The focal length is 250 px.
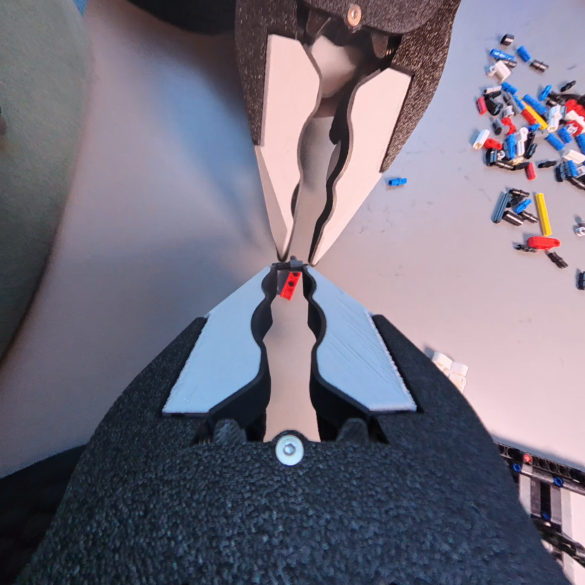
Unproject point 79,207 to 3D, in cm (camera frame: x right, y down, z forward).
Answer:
(-15.1, -6.0, 17.4)

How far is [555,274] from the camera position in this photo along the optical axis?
21.2cm

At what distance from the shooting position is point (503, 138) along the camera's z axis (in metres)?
0.230

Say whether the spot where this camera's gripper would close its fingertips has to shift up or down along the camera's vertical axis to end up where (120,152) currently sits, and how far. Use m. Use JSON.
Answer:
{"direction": "up", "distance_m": 0.091}

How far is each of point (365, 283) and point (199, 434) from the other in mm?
159

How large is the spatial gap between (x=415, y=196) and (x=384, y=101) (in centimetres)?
11.1

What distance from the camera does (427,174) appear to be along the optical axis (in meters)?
0.214

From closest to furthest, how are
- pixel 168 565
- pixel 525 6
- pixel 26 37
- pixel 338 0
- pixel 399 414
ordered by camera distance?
pixel 168 565, pixel 399 414, pixel 338 0, pixel 26 37, pixel 525 6

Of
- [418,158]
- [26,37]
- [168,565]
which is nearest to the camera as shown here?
[168,565]

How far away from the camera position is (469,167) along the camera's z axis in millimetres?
220

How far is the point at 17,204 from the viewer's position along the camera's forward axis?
5.57 inches

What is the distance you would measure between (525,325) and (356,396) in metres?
0.218

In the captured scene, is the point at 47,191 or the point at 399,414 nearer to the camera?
the point at 399,414

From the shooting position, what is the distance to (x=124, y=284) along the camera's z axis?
6.65 inches

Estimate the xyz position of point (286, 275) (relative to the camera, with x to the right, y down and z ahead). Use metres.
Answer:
(-0.004, -0.012, 0.183)

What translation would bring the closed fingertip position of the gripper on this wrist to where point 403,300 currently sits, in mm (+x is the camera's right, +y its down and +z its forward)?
(87, 21, 39)

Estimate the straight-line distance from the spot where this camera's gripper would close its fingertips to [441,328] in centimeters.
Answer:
13.0

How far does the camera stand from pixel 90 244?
0.170 metres

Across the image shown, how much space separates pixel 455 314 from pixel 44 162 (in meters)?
0.304

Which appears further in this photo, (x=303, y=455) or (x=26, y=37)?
(x=26, y=37)

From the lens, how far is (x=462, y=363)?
0.189 metres

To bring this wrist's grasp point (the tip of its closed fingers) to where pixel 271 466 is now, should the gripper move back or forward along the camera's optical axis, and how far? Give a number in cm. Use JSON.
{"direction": "back", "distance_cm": 10.3}

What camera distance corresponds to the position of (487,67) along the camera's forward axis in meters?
0.242

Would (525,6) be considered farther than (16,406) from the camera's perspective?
Yes

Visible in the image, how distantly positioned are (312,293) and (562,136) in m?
0.317

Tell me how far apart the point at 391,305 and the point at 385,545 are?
0.541ft

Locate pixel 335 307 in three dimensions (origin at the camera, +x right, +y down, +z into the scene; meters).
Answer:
(0.018, 0.006, 0.100)
